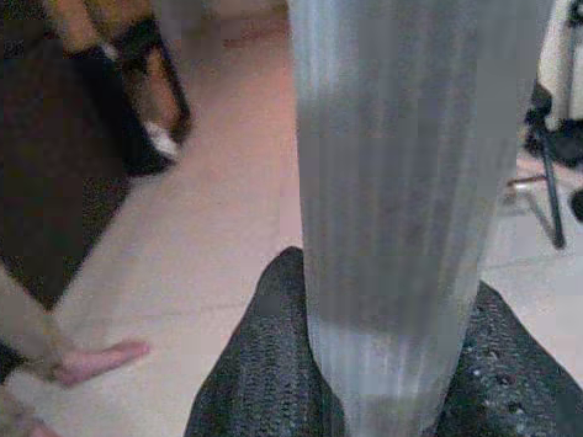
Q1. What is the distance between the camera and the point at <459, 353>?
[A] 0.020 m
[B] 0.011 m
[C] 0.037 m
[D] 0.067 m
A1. D

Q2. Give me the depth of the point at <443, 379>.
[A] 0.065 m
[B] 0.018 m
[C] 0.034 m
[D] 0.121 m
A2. A

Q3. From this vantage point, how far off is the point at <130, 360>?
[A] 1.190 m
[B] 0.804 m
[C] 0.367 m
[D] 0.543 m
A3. A

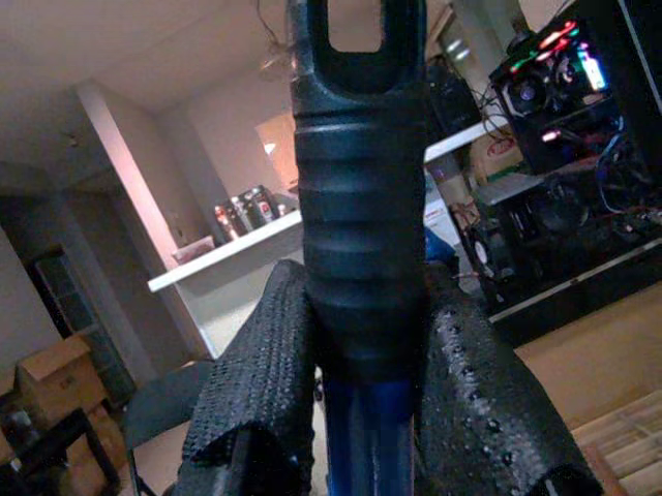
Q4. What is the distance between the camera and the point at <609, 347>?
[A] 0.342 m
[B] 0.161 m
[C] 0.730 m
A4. C

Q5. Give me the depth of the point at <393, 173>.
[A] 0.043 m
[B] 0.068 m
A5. B

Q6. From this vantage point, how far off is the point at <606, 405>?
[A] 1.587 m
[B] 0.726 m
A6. B

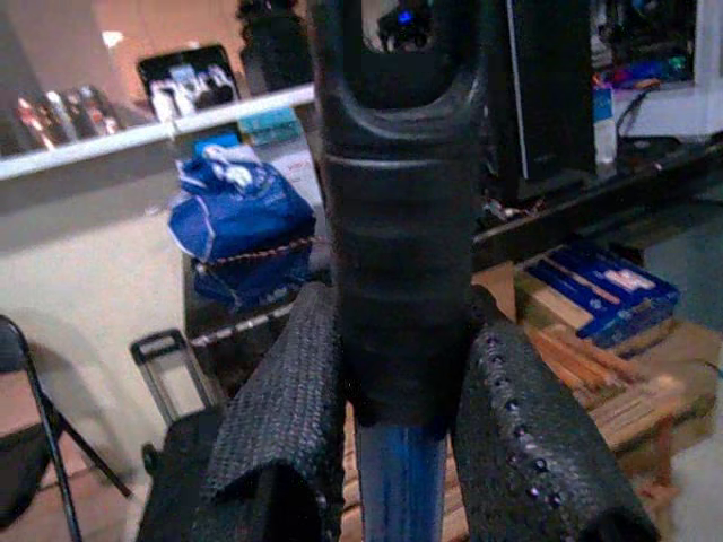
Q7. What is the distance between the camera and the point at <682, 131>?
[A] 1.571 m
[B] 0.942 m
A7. B

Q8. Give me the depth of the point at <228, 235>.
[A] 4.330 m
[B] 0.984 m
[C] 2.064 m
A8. B

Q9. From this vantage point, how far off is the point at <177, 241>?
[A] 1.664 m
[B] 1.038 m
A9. B

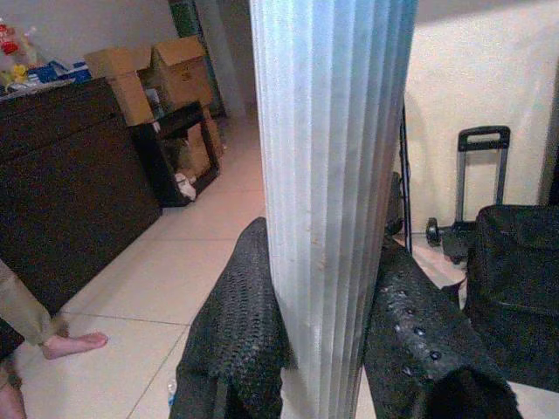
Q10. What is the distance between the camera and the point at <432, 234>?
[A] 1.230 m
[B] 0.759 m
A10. A

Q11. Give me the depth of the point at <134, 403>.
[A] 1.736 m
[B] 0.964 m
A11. B

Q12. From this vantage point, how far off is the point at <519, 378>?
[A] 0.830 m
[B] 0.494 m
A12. A

